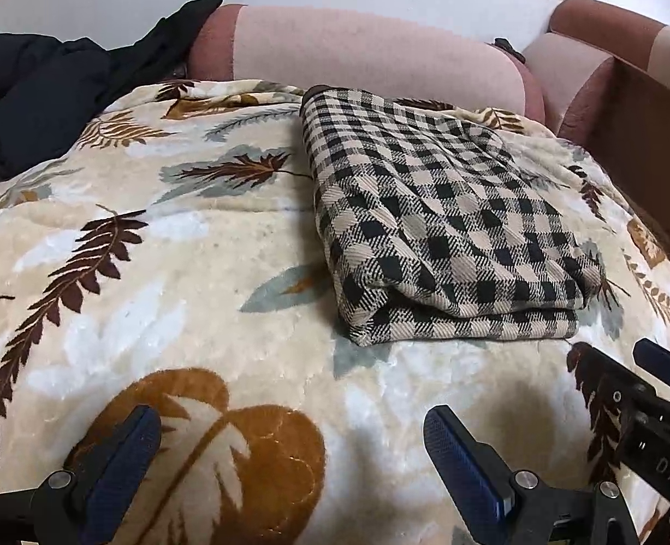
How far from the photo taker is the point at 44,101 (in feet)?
0.965

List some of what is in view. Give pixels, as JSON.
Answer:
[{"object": "dark crumpled cloth", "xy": [40, 94]}]

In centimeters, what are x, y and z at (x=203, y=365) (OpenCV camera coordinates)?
(-6.4, 4.6, 15.2)

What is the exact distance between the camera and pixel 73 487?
0.160 feet

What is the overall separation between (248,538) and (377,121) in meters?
0.352

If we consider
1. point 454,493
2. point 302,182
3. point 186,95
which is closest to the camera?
point 454,493

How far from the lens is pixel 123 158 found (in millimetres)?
315

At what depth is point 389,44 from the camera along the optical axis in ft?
1.800

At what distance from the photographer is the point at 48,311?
0.152 metres

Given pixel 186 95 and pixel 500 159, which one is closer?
pixel 500 159

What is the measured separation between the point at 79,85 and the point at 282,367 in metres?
0.512

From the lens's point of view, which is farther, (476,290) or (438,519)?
(476,290)

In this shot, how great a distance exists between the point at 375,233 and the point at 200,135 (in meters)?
0.324

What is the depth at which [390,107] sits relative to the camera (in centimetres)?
36.9

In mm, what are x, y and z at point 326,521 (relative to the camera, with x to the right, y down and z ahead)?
(-1, 99, 108)

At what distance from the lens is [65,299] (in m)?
0.163

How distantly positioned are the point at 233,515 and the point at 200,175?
0.289 metres

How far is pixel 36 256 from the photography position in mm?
180
